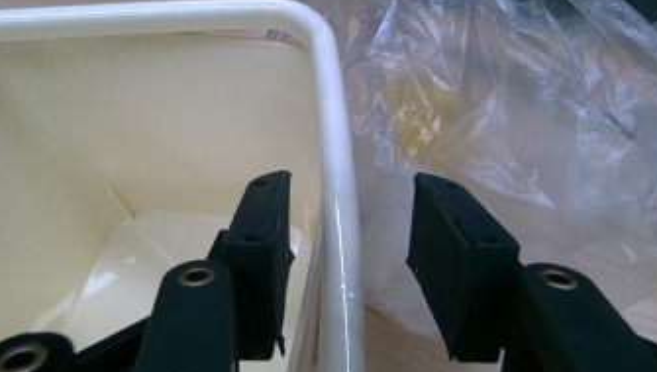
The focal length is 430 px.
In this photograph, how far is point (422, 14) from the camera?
15.6 cm

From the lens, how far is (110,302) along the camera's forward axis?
252 mm

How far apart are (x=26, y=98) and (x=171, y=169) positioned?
79 millimetres

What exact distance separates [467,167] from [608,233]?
5.0 centimetres

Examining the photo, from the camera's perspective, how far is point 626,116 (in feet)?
0.444

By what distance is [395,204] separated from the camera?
6.67 inches

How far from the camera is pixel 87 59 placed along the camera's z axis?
191 millimetres

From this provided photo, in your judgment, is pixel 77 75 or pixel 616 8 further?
pixel 77 75

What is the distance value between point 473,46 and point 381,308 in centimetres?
12.9

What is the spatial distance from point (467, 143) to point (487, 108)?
0.014m

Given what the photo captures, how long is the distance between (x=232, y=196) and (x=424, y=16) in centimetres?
15.8

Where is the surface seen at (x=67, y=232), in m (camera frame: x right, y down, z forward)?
(-0.149, 0.026, 0.238)

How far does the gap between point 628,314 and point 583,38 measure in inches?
7.51

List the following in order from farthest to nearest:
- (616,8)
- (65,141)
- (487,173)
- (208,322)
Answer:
(65,141) > (487,173) > (616,8) > (208,322)

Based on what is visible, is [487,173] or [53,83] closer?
[487,173]

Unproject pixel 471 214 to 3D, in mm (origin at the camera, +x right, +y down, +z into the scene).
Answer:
(27, 5, 83)

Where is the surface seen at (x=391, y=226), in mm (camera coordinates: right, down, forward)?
(26, 17, 182)

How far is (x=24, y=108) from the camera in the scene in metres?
0.195

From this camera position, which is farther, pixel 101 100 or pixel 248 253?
pixel 101 100

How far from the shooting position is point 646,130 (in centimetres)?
13.5

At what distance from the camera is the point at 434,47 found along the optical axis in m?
0.154

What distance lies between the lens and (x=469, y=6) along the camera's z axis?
153 millimetres

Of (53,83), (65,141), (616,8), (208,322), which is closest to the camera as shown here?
(208,322)
